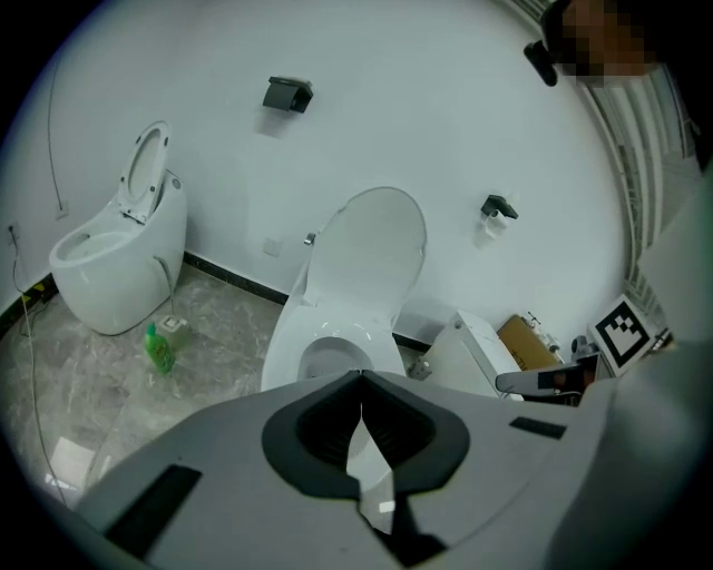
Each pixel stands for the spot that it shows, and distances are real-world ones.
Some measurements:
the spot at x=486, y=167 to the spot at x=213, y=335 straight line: 153 cm
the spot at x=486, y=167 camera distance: 61 cm
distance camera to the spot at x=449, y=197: 70 cm
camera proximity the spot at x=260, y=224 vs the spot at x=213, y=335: the spot at x=213, y=335
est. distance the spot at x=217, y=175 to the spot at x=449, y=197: 116 cm
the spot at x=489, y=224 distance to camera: 70 cm
